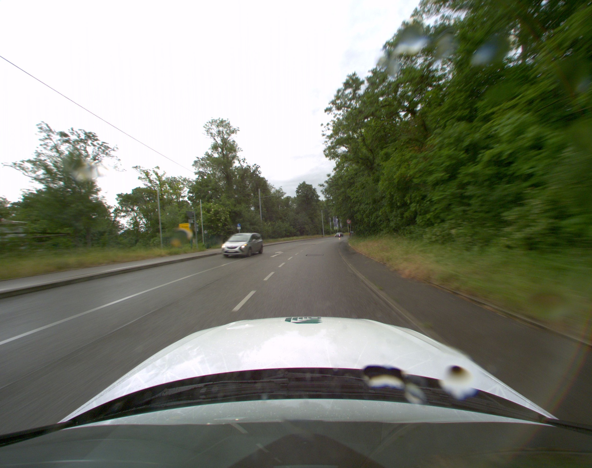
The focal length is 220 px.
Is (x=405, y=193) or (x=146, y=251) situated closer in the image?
(x=405, y=193)

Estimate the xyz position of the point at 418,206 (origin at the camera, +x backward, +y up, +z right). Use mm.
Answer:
(-9632, 1121, 5129)

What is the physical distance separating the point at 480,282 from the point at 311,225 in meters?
69.4

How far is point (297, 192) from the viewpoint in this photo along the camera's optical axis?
249ft

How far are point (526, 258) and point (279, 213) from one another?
60130mm

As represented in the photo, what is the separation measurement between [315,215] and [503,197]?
72.3 m

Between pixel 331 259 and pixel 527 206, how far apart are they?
357 inches

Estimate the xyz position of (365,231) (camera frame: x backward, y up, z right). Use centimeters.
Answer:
(-2504, 10, 740)

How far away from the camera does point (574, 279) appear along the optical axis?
330cm

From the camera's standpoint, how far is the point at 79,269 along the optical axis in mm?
9779

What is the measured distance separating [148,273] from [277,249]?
1348 cm

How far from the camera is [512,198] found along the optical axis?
231 inches

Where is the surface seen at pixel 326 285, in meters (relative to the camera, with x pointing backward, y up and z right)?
(-6.66, -1.58, 0.79)

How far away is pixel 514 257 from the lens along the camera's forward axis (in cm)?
416

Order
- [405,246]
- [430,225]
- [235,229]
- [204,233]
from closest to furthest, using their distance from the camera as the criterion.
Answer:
[405,246], [430,225], [204,233], [235,229]

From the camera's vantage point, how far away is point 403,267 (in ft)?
23.5

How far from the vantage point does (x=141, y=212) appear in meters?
65.3

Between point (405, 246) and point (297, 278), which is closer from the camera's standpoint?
point (297, 278)

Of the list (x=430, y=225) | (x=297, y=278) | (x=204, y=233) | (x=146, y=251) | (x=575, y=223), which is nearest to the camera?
(x=575, y=223)

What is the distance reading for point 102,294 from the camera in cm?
571

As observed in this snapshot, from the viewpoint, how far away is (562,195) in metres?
3.91

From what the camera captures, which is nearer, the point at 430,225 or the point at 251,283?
the point at 251,283

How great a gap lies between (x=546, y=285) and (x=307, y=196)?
71.4m
